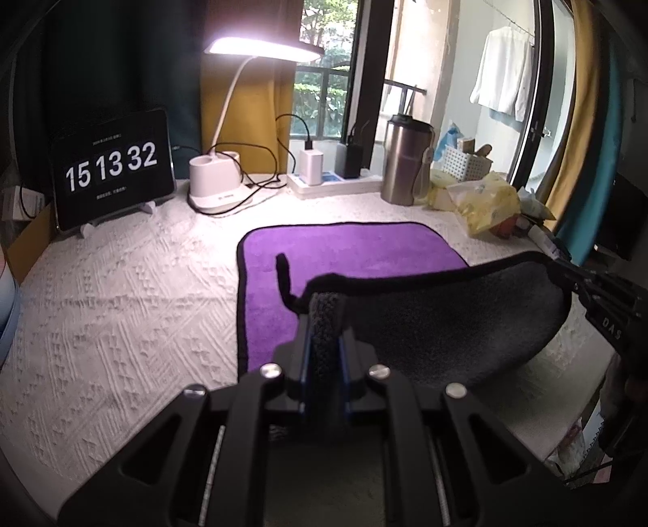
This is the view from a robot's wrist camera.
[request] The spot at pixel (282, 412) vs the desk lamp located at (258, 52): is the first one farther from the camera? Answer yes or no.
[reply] No
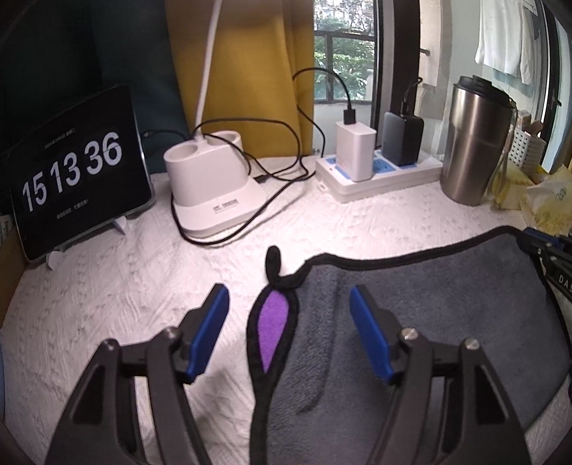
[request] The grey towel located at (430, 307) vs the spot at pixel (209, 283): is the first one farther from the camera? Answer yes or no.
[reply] No
